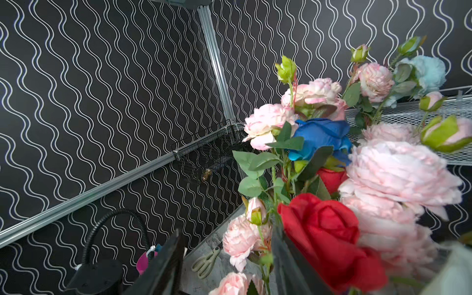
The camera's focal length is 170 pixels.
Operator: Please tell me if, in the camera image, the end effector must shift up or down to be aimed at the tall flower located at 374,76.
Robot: up
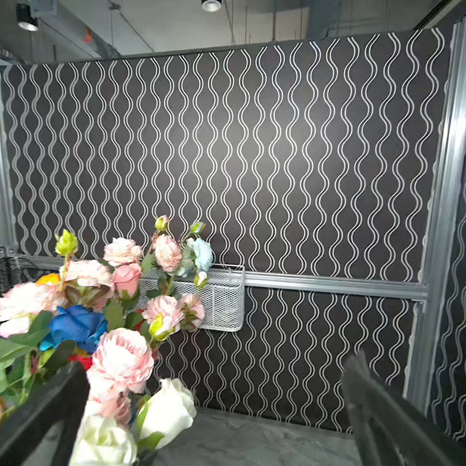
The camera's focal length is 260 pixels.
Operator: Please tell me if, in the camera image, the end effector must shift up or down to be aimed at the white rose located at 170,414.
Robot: down
